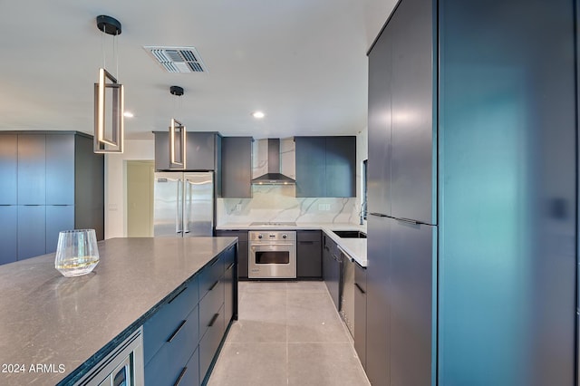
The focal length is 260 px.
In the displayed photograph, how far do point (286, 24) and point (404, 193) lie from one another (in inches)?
46.4

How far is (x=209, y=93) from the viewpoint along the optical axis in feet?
8.38

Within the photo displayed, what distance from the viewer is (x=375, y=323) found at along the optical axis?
1.63 meters

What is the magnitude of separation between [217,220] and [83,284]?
10.7ft

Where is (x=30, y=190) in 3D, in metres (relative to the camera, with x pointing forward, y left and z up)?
(4.18, 4.19, 0.04)

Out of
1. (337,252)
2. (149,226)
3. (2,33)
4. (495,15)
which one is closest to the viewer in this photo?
(495,15)

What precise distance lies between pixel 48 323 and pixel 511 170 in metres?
1.75

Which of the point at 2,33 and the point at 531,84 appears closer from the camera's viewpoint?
the point at 531,84

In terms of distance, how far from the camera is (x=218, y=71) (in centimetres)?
208

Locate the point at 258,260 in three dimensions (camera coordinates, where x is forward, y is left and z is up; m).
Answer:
(4.08, 0.49, -1.06)

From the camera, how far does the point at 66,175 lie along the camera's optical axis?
13.7 ft

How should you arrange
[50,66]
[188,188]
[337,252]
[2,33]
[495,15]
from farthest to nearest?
[188,188], [337,252], [50,66], [2,33], [495,15]

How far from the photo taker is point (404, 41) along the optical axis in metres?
1.22

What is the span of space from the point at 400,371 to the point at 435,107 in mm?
1243

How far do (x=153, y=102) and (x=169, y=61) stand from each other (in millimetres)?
1102

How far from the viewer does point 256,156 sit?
4.60 m

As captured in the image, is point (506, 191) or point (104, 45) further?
point (104, 45)

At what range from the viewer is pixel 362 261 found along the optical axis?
6.21 feet

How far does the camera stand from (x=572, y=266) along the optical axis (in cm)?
103

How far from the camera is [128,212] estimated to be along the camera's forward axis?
205 inches

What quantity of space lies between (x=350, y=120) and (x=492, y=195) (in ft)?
8.81

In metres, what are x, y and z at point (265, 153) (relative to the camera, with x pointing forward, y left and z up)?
(4.60, 0.43, 0.70)
